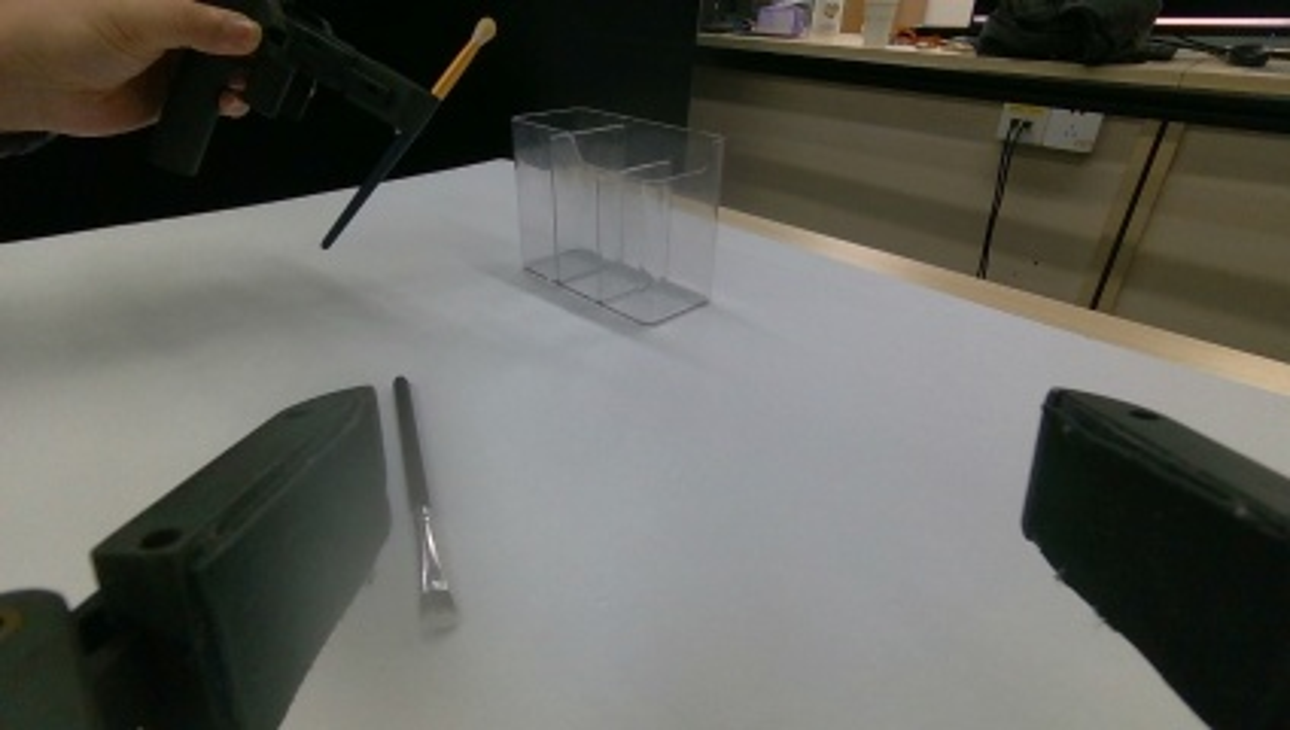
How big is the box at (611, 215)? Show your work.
Real size ≈ 12.3 cm
Edge pixels: (604, 305), (619, 117)
Size in pixels = √((619 − 604)² + (305 − 117)²) = 189 px
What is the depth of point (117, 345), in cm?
35.3
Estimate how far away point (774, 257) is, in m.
0.489
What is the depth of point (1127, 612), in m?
0.071
